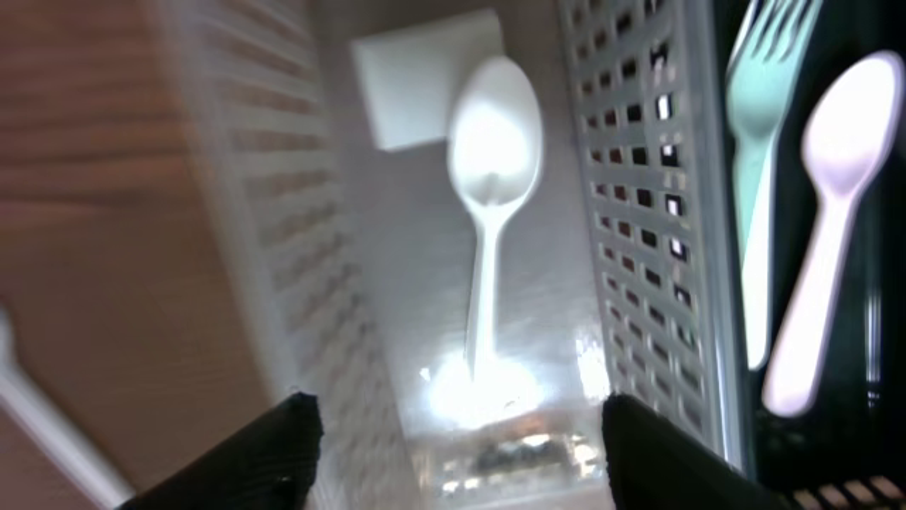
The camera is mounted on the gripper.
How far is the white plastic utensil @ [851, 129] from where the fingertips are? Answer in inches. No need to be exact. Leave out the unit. 8
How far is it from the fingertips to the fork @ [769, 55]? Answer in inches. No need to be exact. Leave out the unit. 8
